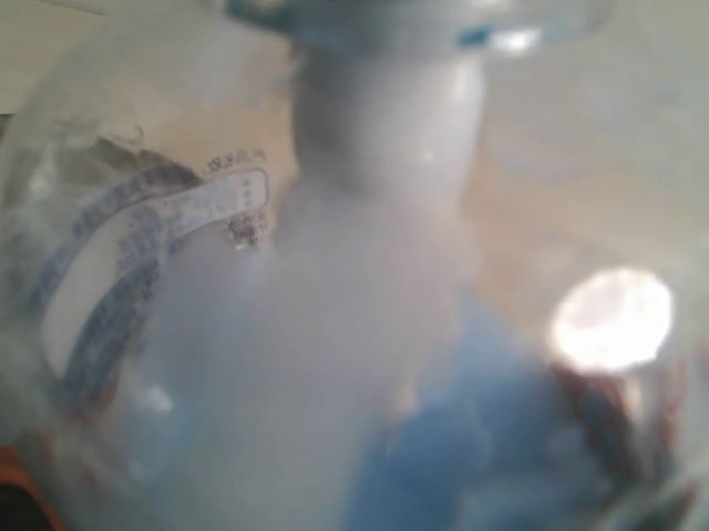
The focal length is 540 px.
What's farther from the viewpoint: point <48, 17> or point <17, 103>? point <48, 17>
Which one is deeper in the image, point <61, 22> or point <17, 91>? point <61, 22>
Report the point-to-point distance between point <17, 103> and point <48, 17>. around 13.8 cm
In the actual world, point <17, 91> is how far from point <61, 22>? around 10.6 cm
